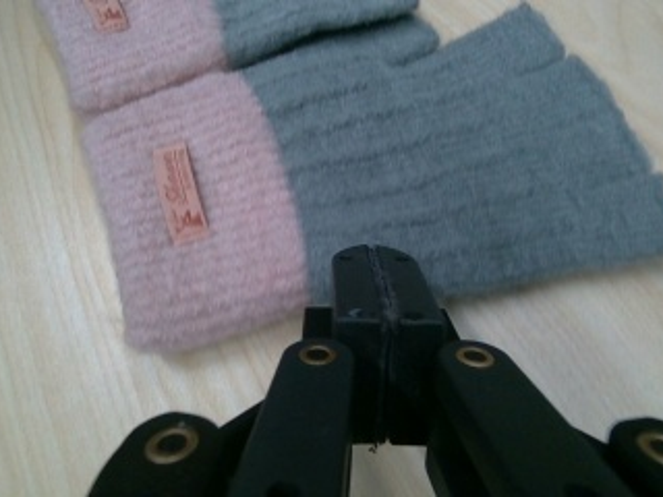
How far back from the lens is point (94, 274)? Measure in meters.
0.134 m or so.

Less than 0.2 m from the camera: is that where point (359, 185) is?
yes

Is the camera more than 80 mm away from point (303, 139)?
yes

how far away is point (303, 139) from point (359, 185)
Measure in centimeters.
About 3.1 cm apart.

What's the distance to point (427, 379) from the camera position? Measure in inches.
About 2.9 in from the camera.

